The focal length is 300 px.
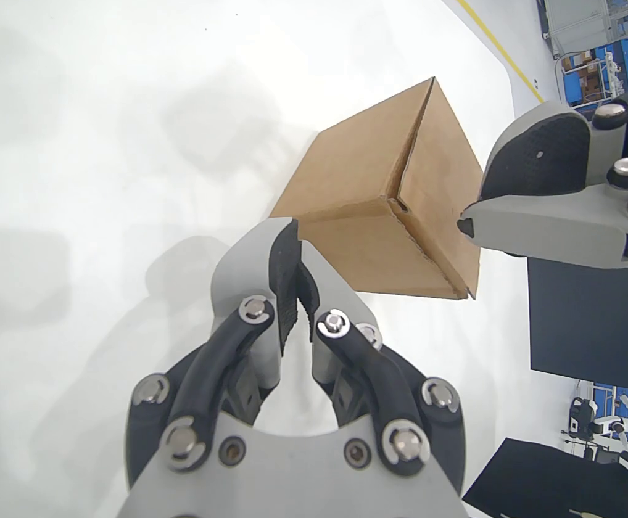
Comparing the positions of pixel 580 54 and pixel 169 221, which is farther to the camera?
pixel 580 54

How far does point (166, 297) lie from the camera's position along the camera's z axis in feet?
0.44

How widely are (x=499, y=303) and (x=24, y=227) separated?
50.4 cm

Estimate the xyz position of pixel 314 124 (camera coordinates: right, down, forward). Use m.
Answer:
(0.000, -0.093, 0.199)

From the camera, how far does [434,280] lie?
0.481 ft

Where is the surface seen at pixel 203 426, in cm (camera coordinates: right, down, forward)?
(-2.3, 3.5, 6.1)

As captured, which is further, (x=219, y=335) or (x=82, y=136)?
(x=82, y=136)

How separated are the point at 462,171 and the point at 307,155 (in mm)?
91

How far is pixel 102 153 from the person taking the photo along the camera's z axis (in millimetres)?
116

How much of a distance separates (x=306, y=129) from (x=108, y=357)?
17.0cm

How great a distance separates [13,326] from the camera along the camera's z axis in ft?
0.31

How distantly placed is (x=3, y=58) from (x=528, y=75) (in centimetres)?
474.9

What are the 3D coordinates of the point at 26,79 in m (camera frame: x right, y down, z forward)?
(-0.111, -0.069, 0.097)

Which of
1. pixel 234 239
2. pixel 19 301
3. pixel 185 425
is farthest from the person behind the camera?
pixel 234 239

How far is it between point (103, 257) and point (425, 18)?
39.3 cm

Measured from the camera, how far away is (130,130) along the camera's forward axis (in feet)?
0.40

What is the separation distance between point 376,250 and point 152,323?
0.11m

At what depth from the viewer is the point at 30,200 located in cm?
9.9

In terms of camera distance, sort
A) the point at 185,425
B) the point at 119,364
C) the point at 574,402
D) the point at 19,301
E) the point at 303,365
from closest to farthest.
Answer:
the point at 185,425
the point at 19,301
the point at 119,364
the point at 303,365
the point at 574,402

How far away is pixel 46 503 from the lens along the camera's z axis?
0.10 meters

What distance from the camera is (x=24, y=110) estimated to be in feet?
0.32

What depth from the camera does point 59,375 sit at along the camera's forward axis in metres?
0.10
